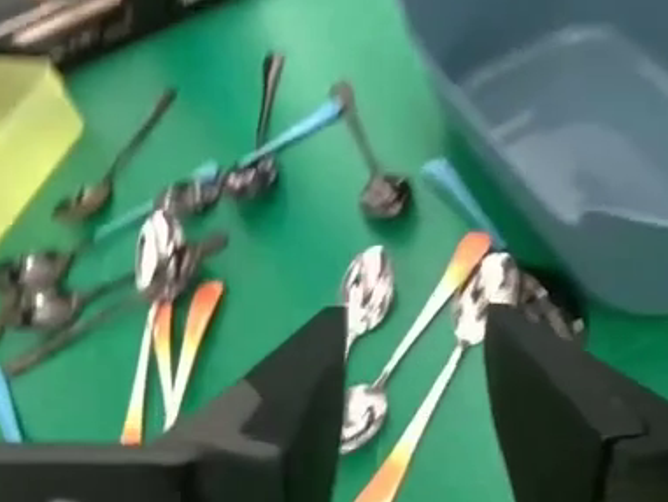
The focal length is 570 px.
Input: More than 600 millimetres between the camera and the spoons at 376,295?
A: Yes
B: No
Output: B
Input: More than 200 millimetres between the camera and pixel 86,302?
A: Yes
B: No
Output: A
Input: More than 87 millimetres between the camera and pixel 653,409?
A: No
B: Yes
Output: A
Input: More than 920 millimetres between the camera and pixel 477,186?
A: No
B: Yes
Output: A
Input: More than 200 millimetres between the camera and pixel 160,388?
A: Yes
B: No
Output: A
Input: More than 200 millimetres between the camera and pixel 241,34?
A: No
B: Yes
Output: B
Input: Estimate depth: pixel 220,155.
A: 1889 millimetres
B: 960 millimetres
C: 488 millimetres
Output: C
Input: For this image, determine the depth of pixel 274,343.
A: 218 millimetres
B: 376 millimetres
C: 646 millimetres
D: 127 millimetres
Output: B
